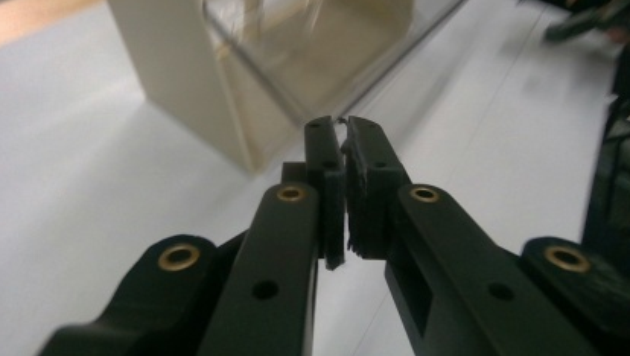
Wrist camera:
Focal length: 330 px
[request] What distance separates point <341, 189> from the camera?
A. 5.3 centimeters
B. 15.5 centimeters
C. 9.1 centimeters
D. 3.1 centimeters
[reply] C
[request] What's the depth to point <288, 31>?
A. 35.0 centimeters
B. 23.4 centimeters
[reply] A
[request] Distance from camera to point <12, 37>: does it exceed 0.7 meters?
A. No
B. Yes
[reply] A
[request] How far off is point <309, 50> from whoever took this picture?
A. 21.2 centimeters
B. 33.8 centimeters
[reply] B
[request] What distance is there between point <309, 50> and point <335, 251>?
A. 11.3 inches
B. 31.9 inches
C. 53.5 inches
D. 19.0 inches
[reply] A
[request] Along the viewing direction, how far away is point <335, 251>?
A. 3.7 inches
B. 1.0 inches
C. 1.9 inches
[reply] A
